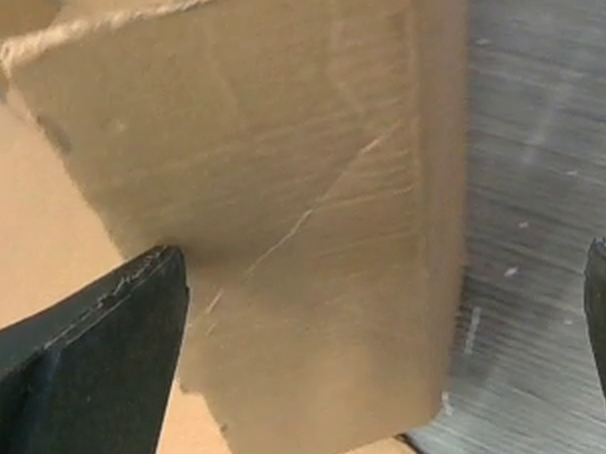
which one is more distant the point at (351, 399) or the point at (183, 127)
the point at (351, 399)

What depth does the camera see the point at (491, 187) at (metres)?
~0.283 m

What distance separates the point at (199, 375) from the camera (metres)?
~0.187 m

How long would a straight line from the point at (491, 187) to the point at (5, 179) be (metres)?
~0.248 m

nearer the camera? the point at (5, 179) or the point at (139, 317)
the point at (139, 317)

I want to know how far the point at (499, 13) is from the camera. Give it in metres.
~0.295 m

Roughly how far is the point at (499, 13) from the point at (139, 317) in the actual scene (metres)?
~0.218 m

